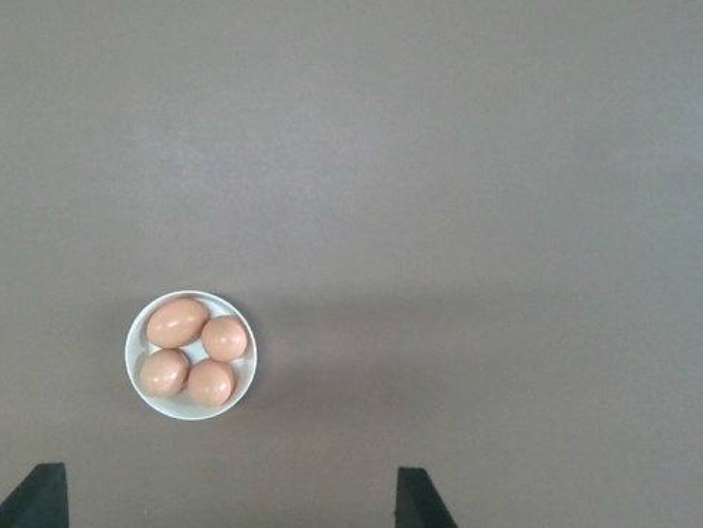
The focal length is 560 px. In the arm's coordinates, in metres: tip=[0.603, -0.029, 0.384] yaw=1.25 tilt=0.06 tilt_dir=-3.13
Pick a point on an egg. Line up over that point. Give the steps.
Egg: at (176, 324)
Where the gripper would land: (267, 311)
Gap right in the image ≈ -0.082 m
Gap up in the image ≈ -0.005 m
Image right, in the arm's axes = (cos(yaw), sin(yaw)) = (cos(1.25), sin(1.25)) = (0.315, 0.949)
Image up, in the arm's axes = (-sin(yaw), cos(yaw)) = (-0.949, 0.315)
Move = gap right * image right + gap up * image up = -0.082 * (0.315, 0.949) + (-0.005) * (-0.949, 0.315) = (-0.021, -0.079) m
Goal = tip + move = (0.603, -0.029) + (-0.021, -0.079) = (0.582, -0.108) m
Distance to move = sqrt((-0.021)^2 + (-0.079)^2) = 0.082 m
Already lined up (within 0.02 m)? 0.082 >= 0.02, so no
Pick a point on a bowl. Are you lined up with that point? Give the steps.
Bowl: at (179, 406)
Where the gripper would land: (267, 311)
Gap right in the image ≈ -0.081 m
Gap up in the image ≈ -0.082 m
Image right, in the arm's axes = (cos(yaw), sin(yaw)) = (cos(1.25), sin(1.25)) = (0.315, 0.949)
Image up, in the arm's axes = (-sin(yaw), cos(yaw)) = (-0.949, 0.315)
Move = gap right * image right + gap up * image up = -0.081 * (0.315, 0.949) + (-0.082) * (-0.949, 0.315) = (0.052, -0.103) m
Goal = tip + move = (0.603, -0.029) + (0.052, -0.103) = (0.655, -0.132) m
Distance to move = sqrt(0.052^2 + (-0.103)^2) = 0.115 m
Lined up (within 0.02 m)? 0.115 >= 0.02, so no
